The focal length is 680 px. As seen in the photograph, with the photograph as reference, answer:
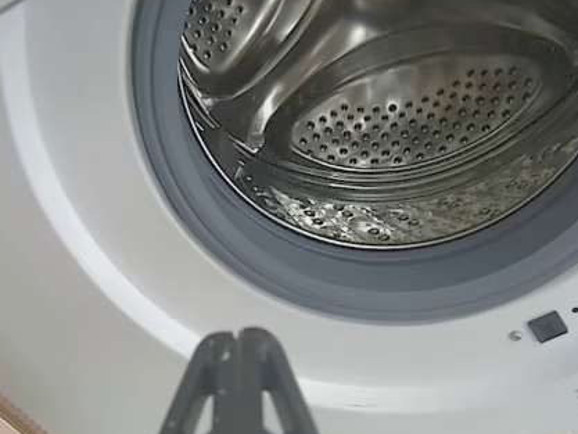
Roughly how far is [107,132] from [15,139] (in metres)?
0.060

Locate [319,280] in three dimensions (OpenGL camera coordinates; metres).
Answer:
(0.022, -0.049, -0.521)

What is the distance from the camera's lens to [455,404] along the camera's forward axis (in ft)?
1.775

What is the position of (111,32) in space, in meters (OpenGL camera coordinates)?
(-0.111, 0.114, -0.438)

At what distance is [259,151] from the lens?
0.888m

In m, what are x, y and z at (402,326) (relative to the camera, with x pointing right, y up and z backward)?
(0.088, -0.086, -0.532)

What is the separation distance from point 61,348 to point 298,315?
197 millimetres

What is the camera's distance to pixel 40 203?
0.476 meters

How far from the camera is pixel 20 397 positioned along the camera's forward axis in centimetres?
57.6

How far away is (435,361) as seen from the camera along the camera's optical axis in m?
0.542

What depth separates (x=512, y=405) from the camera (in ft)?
1.743

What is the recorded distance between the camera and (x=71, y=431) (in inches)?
23.37

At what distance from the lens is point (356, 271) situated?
53.8 centimetres

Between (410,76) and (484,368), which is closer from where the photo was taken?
(484,368)

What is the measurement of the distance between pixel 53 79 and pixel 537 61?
0.567 meters

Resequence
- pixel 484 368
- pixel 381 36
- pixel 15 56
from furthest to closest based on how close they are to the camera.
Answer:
pixel 381 36, pixel 484 368, pixel 15 56

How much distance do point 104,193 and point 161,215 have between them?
0.043 m

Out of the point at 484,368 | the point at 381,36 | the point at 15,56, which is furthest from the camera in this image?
the point at 381,36

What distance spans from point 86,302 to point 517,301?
1.071 ft

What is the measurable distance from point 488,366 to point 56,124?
37.1 centimetres

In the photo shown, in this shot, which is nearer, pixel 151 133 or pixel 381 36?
pixel 151 133

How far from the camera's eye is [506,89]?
0.829 m
